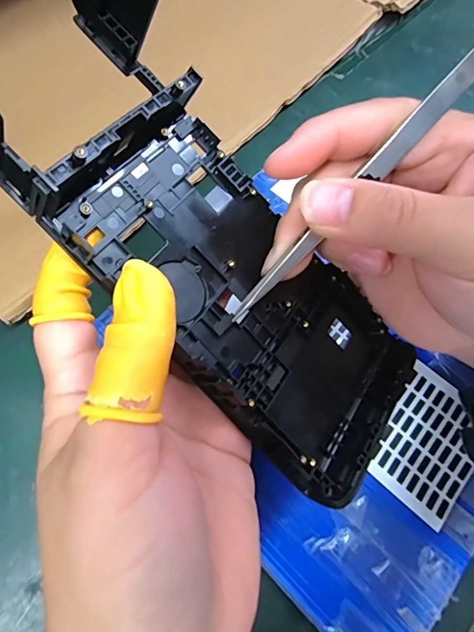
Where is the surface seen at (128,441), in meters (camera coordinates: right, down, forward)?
(-0.026, 0.028, 0.096)

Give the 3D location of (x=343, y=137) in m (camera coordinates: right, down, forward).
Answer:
(0.032, -0.058, 0.131)

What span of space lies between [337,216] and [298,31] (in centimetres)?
29.4

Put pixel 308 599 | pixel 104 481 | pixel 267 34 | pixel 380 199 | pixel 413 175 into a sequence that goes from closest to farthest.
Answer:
1. pixel 104 481
2. pixel 380 199
3. pixel 413 175
4. pixel 308 599
5. pixel 267 34

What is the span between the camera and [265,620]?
20.6cm

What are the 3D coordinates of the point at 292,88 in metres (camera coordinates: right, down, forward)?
(0.041, -0.177, 0.308)

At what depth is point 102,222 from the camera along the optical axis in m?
0.131

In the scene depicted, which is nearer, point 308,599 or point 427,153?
point 427,153

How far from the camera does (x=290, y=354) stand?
16.3 centimetres

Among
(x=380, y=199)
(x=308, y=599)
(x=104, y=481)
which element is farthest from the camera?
(x=308, y=599)

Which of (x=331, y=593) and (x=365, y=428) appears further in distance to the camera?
(x=331, y=593)

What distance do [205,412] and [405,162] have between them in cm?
10.9

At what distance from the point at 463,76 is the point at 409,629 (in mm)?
219

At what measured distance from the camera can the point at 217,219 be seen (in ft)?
0.511

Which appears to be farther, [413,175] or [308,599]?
[308,599]

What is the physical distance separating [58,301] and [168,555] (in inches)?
2.99

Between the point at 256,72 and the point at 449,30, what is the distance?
0.621 feet

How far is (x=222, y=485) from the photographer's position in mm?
137

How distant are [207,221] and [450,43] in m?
0.350

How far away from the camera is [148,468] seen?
98 millimetres

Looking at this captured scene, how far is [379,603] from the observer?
0.208m

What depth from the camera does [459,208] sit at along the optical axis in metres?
0.124

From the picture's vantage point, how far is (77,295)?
0.129m
